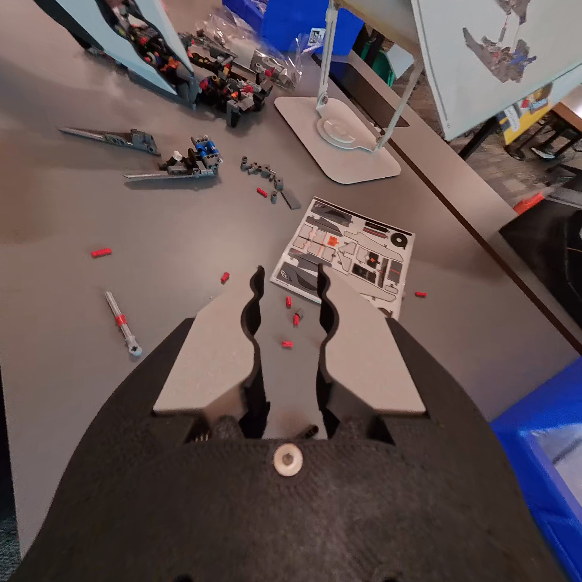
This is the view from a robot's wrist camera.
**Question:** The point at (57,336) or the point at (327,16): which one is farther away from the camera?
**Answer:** the point at (327,16)

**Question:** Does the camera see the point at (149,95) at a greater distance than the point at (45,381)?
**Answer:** yes

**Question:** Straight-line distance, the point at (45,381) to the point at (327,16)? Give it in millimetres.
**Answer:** 514 millimetres

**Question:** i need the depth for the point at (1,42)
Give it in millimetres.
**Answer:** 328 millimetres

